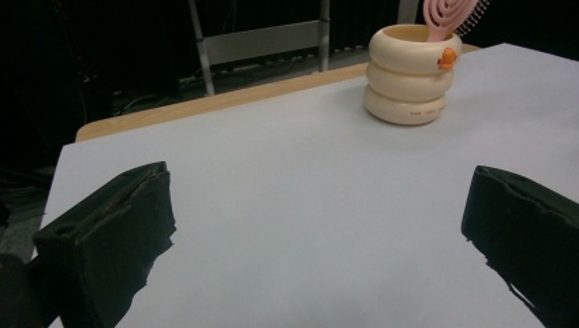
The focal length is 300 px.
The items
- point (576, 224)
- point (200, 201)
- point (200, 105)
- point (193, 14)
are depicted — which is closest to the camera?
point (576, 224)

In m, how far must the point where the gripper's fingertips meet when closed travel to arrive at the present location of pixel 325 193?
0.164

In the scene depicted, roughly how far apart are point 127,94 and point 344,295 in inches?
77.41

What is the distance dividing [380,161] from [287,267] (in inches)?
6.09

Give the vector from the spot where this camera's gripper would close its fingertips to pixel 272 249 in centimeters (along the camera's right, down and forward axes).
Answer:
(-2.3, 5.9, 11.5)

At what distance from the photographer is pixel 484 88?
44.1 centimetres

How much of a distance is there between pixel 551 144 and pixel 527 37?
78.1cm

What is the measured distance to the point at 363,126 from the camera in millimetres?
364

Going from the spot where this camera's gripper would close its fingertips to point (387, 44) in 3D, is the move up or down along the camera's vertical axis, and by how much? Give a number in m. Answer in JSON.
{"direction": "up", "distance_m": 0.138}

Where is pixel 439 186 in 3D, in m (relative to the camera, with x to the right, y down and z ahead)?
(0.142, 0.021, 0.276)

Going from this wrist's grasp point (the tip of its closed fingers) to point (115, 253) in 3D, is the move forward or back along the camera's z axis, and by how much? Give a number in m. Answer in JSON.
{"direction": "back", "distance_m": 0.048}

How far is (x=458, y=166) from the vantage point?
29.8cm

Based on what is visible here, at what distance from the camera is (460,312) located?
18.5cm

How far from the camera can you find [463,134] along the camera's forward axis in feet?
1.128

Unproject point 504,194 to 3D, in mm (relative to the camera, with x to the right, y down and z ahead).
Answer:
(56, 8, 75)

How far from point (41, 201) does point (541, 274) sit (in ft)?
5.113

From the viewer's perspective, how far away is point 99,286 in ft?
0.197

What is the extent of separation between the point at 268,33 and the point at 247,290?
170.3 cm

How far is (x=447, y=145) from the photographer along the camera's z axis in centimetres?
32.7

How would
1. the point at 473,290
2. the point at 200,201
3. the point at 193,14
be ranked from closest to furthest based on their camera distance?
the point at 473,290
the point at 200,201
the point at 193,14

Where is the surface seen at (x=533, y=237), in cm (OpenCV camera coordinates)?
(5.7, 1.7, 6.8)

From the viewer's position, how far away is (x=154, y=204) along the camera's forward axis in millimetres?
79

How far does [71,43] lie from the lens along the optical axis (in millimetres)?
1507

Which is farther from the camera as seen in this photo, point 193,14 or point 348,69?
point 193,14

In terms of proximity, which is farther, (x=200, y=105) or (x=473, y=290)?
(x=200, y=105)

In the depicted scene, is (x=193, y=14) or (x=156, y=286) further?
(x=193, y=14)

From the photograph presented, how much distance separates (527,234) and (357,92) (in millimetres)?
396
